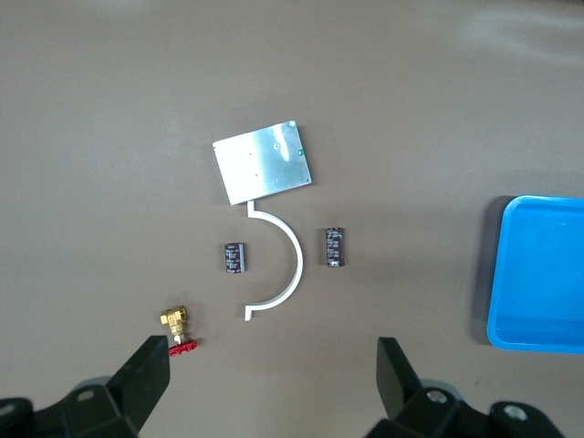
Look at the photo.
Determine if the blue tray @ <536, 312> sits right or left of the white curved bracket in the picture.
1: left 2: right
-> 2
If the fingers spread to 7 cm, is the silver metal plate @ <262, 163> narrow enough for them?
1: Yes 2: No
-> 2
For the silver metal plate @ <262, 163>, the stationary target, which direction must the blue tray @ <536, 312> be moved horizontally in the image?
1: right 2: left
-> 2
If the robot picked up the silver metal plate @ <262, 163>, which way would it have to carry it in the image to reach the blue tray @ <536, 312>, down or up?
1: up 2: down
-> 2
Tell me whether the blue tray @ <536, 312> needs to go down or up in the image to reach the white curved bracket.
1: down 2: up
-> 2
